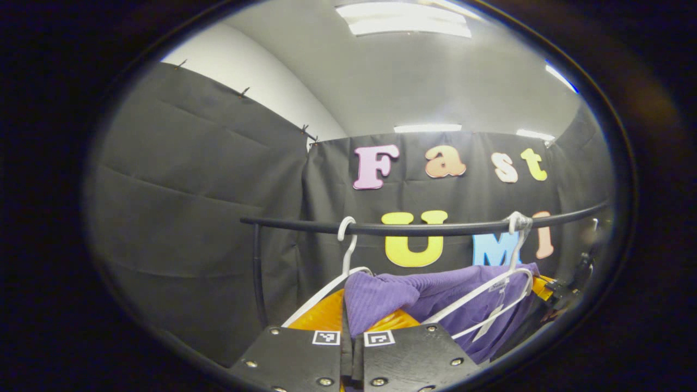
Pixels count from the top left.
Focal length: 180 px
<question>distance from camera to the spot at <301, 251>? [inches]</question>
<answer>about 37.8 in</answer>
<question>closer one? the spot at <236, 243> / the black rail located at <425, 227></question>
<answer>the black rail located at <425, 227></answer>
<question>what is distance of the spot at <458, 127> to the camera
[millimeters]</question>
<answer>about 2117 mm</answer>
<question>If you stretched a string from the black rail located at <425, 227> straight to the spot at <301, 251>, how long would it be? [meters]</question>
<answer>about 0.902 m</answer>
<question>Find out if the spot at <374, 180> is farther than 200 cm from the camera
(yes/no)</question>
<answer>no</answer>
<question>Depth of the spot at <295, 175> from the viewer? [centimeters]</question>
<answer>about 113.4 cm</answer>
